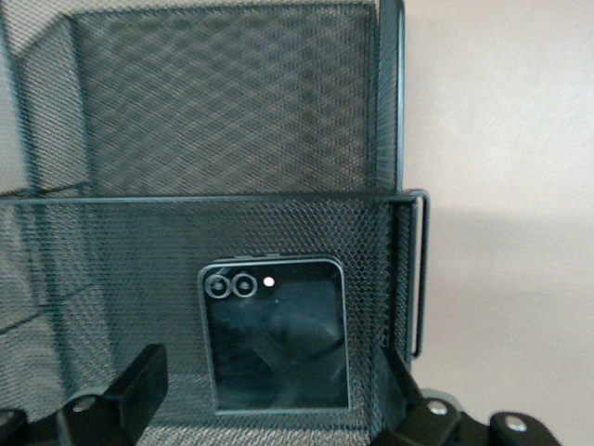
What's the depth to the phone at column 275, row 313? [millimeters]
Somewhere near 187 millimeters.
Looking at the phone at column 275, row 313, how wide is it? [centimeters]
Maybe 7.5 centimeters.
